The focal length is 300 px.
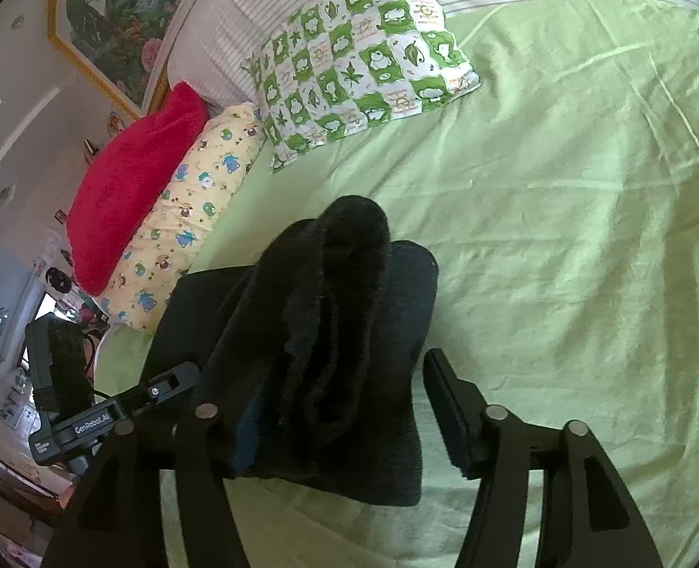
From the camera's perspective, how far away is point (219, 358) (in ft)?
0.464

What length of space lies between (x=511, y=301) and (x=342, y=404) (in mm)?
96

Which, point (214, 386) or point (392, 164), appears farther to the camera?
point (392, 164)

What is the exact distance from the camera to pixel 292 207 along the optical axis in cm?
33.7

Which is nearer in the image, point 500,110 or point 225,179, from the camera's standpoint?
point 500,110

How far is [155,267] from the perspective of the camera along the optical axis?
44.5 cm

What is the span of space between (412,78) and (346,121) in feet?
0.359

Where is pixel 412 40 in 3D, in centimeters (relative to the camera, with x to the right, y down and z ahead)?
(6.2, -24.1, 21.7)

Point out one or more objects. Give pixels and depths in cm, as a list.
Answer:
- pants (336, 345): 10.5 cm
- red cushion (133, 181): 42.4 cm

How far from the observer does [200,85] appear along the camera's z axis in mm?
470

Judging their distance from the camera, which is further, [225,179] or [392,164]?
[225,179]

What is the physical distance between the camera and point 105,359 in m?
0.463

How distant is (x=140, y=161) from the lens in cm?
42.8

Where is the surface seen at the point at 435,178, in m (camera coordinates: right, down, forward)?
(0.066, -0.081, 0.213)

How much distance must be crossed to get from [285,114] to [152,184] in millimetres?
299

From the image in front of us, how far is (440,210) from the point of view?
0.632ft

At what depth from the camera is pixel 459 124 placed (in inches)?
8.75

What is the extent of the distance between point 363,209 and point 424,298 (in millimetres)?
48
